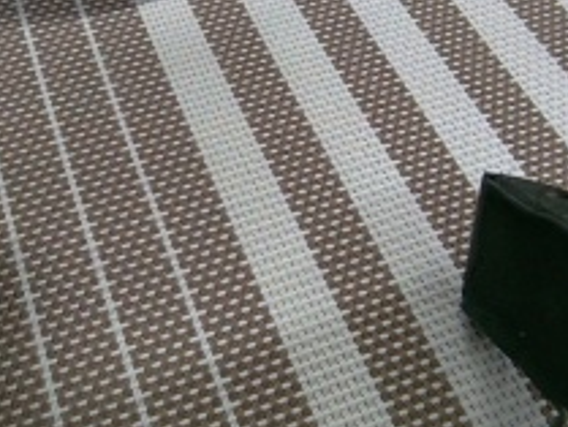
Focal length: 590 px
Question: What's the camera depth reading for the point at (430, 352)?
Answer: 10.4 cm.

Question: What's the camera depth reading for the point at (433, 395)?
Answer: 10.1 cm.

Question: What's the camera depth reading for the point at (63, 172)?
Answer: 10.6 cm.

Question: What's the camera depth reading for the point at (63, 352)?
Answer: 9.3 cm.

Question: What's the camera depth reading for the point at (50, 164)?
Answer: 10.6 cm.

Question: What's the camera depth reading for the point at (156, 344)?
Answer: 9.6 cm.

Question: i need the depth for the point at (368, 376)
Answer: 10.1 cm.

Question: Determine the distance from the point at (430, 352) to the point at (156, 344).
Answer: 4.5 cm.

